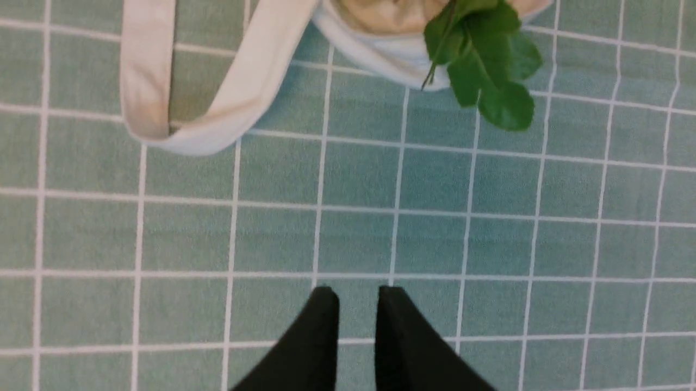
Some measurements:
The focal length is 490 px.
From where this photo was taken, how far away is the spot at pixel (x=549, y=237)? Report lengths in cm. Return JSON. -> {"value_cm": 32.0}
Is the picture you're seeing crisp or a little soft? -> A little soft.
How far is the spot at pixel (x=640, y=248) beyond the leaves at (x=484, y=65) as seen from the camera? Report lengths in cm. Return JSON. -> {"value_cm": 11.1}
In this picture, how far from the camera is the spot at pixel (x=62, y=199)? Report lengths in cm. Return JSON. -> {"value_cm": 24.7}
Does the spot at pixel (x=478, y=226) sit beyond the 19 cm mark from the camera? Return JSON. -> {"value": true}
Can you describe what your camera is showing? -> A pale fabric bag with a strap and some green leaves lie on a green cloth with a white grid pattern, with dark gripper fingers at the bottom edge.
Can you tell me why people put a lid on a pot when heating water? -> A lid keeps the heat in, so the water boils sooner.
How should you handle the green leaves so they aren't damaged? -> Grip them lightly by the stem and avoid squeezing or tearing them.
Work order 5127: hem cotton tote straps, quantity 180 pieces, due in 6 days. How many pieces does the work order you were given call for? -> The work order calls for 180 pieces.
